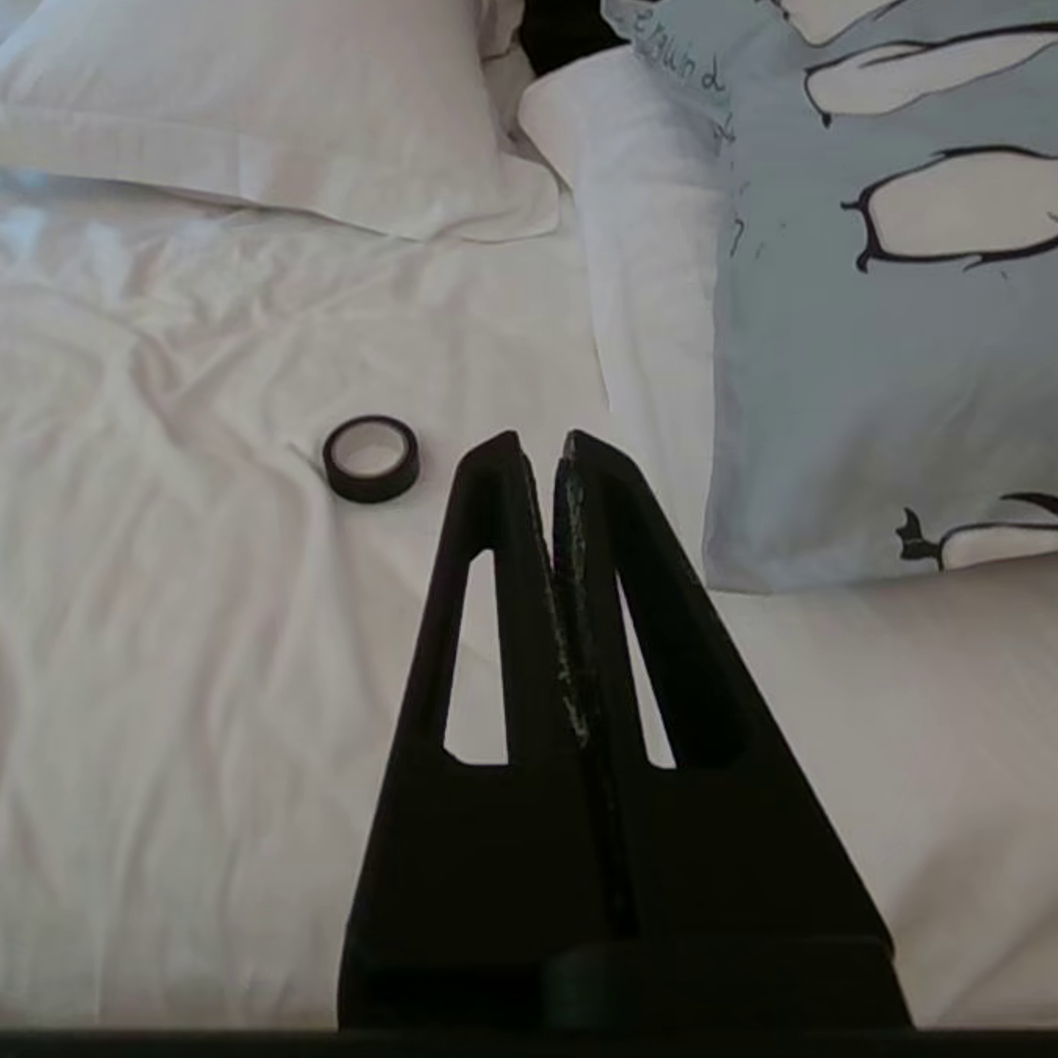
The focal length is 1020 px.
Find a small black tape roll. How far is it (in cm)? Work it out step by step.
Pixel: (359, 486)
Opposite edges: (323, 460), (419, 460)
Apparent size = 419 - 323 = 96 px
True size ≈ 5.6 cm
Depth = focal length × true size / apparent size = 1020 × 5.6 / 96 = 59.5 cm
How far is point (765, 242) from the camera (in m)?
0.458
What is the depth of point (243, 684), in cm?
47.3
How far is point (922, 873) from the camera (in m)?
0.332
